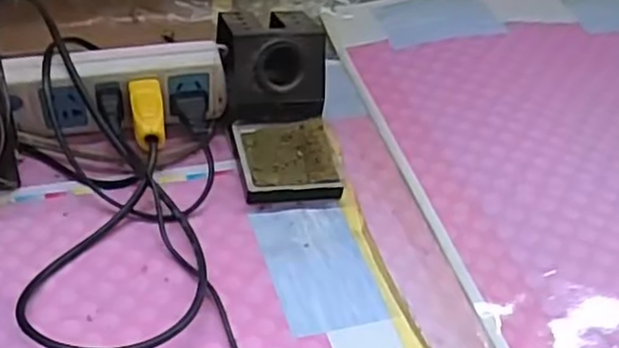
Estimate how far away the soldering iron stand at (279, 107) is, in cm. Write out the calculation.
Edges: (275, 11), (295, 201)
Actual size ≈ 13.9 cm
Size in the image = √((295 − 275)² + (201 − 11)²) = 191 px
Focal length ≈ 700 px
Depth = focal length × actual size / size in the image = 700 × 13.9 / 191 = 50.9 cm
